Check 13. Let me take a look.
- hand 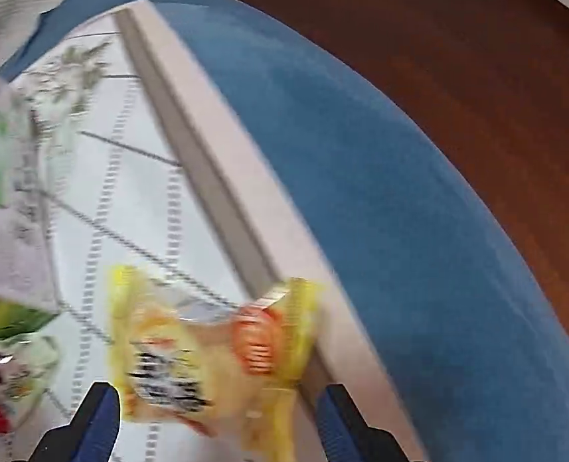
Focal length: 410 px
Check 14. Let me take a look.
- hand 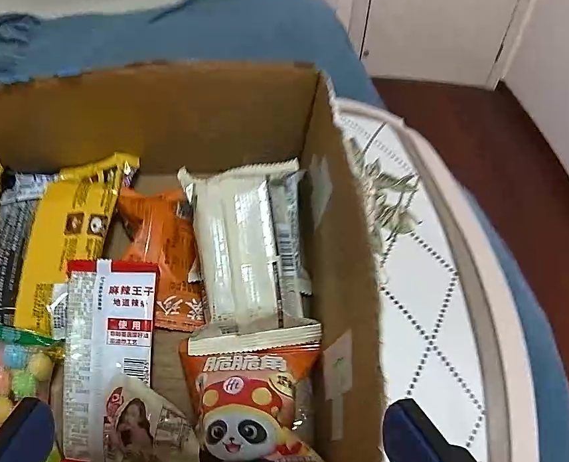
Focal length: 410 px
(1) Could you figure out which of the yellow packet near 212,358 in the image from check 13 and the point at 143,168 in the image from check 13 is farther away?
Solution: The point at 143,168 in the image from check 13.
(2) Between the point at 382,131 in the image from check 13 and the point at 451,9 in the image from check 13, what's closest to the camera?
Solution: The point at 382,131 in the image from check 13.
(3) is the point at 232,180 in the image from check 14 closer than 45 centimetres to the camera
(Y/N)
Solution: Y.
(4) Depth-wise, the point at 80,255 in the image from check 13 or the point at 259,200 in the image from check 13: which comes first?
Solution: The point at 259,200 in the image from check 13.
